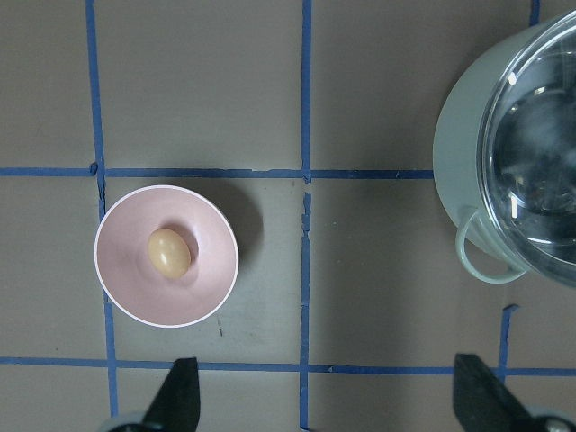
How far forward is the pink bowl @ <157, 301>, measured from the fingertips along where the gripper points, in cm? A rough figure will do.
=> ~30 cm
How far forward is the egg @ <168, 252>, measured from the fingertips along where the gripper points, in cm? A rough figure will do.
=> ~30 cm
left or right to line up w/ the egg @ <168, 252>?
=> Left
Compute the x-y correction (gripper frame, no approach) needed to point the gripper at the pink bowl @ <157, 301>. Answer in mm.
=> Left by 160 mm / down by 67 mm
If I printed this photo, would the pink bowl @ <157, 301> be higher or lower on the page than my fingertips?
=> Higher
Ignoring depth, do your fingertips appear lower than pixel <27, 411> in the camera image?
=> No
